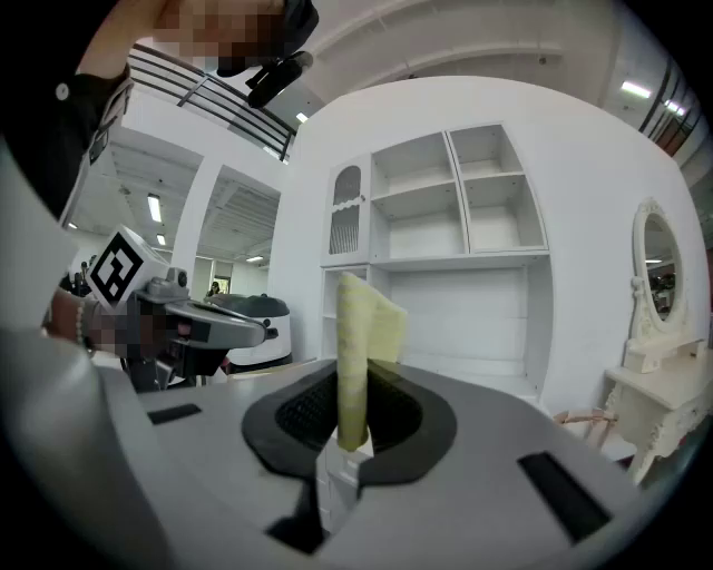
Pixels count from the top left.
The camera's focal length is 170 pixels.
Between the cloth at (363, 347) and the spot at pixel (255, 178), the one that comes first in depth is the cloth at (363, 347).
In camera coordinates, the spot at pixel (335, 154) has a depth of 1.4 metres.
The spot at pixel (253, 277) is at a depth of 5.0 metres.
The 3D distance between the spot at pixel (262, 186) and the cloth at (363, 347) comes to 2.3 metres.
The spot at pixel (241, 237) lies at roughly 3.4 metres from the camera.
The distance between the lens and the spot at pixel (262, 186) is 1.7 metres.
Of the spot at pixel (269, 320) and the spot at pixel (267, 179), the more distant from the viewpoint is the spot at pixel (267, 179).
